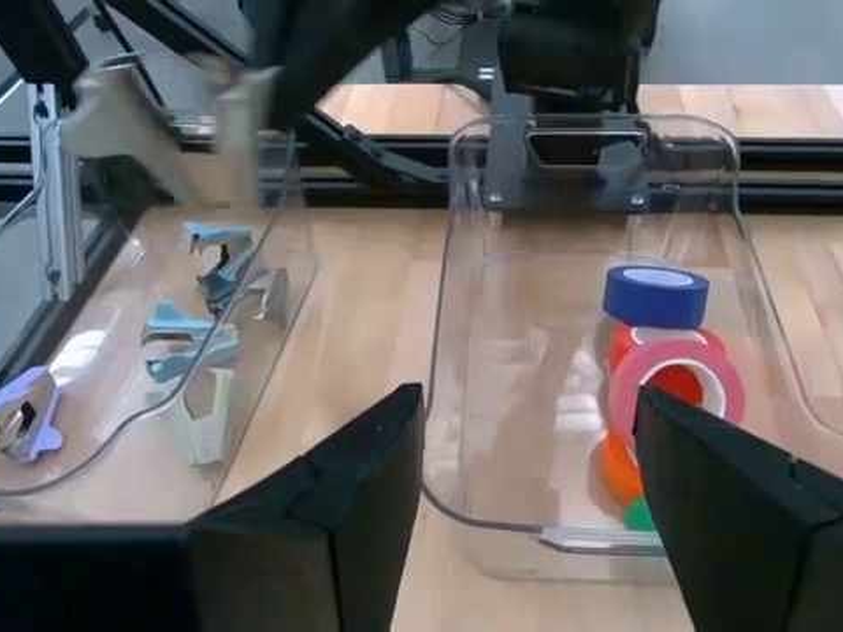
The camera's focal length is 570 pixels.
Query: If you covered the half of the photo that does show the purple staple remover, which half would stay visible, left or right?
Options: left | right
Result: right
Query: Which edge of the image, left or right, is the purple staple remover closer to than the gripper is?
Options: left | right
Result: left
